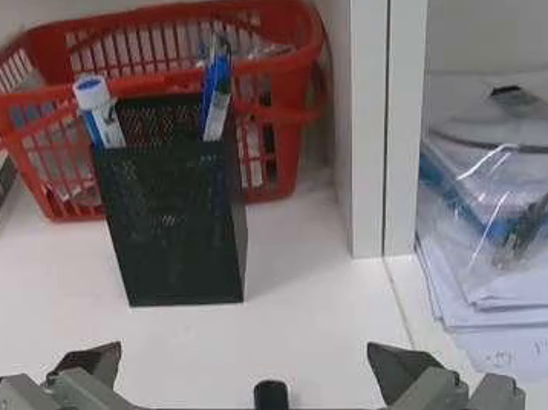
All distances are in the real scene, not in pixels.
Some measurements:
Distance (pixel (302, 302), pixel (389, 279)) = 56 mm.
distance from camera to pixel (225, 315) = 356 mm.
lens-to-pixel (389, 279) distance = 374 mm.
